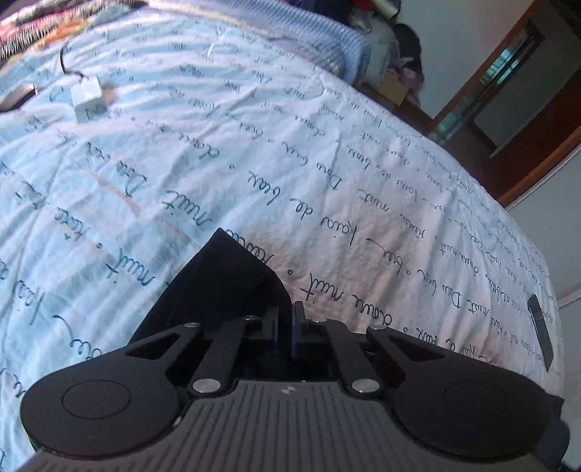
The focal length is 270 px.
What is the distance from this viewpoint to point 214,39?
37.0 cm

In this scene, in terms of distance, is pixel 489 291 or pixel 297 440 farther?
pixel 489 291

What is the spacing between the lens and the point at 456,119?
2804 mm

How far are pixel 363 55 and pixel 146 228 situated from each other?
2.918ft

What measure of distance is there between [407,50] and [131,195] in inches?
85.25

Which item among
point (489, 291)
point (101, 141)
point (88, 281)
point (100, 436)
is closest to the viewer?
point (100, 436)

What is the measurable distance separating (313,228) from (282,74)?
0.29 metres

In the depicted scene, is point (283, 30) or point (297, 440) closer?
point (297, 440)

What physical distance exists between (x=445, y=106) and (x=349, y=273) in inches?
95.75

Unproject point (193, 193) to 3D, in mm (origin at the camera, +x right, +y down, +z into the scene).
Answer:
(-78, -41, 214)

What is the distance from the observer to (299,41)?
0.60 m

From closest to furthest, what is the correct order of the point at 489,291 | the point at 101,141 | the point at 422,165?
the point at 101,141 → the point at 489,291 → the point at 422,165

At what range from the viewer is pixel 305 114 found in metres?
0.34

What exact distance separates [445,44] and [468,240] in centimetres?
215.9

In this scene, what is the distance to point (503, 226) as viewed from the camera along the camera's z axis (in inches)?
17.38

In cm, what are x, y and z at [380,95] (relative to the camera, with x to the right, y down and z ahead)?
(68.4, -107.8, 168.5)

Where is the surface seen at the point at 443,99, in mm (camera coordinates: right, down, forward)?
(1365, -1245, 1816)

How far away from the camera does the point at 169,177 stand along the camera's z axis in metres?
0.21

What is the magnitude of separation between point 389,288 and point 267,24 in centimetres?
83.6

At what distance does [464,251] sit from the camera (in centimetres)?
32.8

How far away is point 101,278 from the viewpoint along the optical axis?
0.505 feet

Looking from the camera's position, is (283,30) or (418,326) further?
(283,30)

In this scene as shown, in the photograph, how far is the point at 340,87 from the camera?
42.6cm
